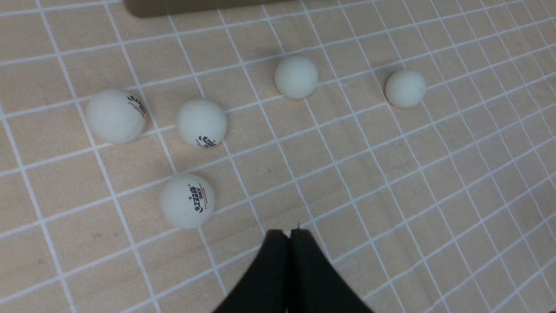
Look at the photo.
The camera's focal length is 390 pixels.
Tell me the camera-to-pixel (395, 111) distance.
43.3 cm
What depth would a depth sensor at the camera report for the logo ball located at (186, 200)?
27.4 cm
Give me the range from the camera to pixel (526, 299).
43.4 cm
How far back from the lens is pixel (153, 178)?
30.8 cm
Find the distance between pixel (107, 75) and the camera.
31.7 cm
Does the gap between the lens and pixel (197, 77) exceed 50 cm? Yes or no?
No
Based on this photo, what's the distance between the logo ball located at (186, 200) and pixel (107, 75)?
12.8 cm
